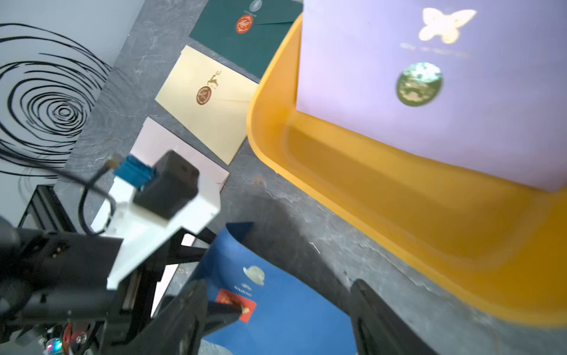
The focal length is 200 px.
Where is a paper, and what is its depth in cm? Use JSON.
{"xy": [205, 94], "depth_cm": 31.5}
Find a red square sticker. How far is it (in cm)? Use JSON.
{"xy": [227, 297], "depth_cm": 18.7}
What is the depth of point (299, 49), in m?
0.201
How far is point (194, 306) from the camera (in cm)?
8.4
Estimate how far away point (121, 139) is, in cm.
38.9
